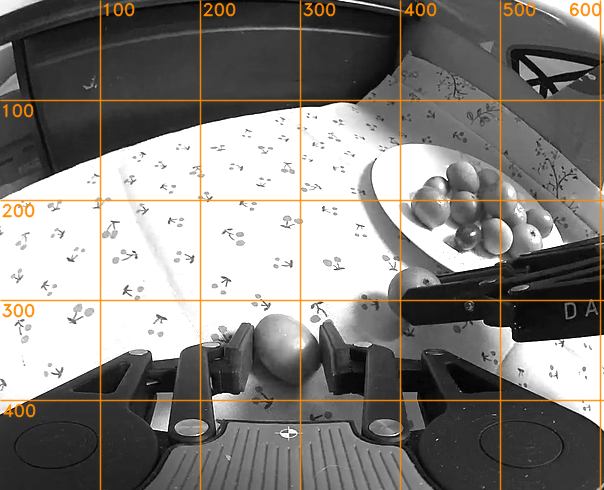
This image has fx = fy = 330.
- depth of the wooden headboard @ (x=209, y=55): 284 mm.
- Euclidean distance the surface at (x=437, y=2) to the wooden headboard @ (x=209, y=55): 288 mm.
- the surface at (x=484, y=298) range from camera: 119 mm.
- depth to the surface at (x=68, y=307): 157 mm.
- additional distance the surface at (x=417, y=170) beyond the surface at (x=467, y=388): 225 mm.
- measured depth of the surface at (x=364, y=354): 105 mm.
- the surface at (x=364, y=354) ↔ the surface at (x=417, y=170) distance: 245 mm.
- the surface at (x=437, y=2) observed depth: 308 mm.
